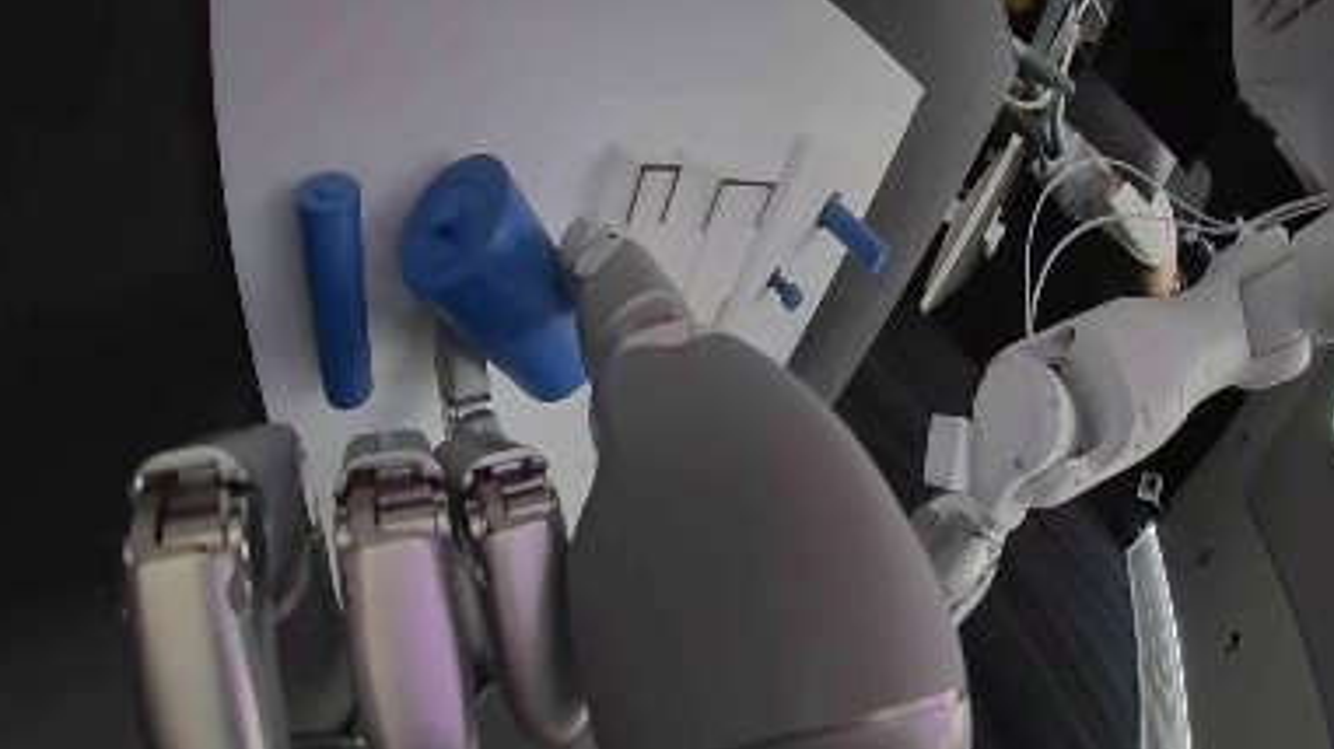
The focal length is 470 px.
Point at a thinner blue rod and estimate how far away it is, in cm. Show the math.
Pixel: (330, 281)
Opposite edges: (325, 173), (341, 407)
Apparent span = sqrt((341 - 325)^2 + (407 - 173)^2) = 235 px
Real span: about 5.0 cm
Depth = focal length * real span / apparent span = 470 * 5.0 / 235 = 10.0 cm
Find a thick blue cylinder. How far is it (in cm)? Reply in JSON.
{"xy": [502, 271], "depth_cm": 10.8}
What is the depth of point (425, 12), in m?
0.087
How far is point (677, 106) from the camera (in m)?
0.153
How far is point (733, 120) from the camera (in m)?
0.174
